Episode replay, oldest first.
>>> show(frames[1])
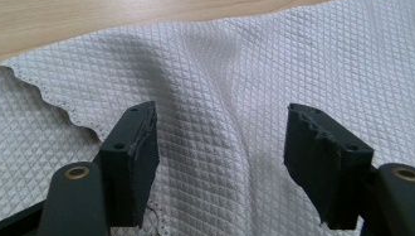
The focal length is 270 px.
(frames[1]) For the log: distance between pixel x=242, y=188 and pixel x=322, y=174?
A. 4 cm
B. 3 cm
B. 3 cm
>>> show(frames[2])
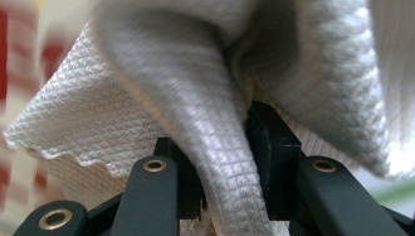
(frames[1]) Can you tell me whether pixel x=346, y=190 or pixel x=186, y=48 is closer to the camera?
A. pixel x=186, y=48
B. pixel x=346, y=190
B. pixel x=346, y=190
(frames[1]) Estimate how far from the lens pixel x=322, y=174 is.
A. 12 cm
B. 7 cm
B. 7 cm
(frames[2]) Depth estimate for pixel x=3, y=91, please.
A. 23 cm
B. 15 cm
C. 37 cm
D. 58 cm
B. 15 cm
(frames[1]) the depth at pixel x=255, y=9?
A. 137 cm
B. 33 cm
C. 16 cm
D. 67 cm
C. 16 cm
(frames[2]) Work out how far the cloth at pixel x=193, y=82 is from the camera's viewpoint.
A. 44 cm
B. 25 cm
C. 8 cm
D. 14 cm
C. 8 cm
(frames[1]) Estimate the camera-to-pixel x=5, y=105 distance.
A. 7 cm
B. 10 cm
B. 10 cm
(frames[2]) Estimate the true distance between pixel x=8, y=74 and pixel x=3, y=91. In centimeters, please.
1 cm
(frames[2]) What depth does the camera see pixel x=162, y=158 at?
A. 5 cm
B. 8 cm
B. 8 cm
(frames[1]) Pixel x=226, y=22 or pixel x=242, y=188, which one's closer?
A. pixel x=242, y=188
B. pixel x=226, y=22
A. pixel x=242, y=188
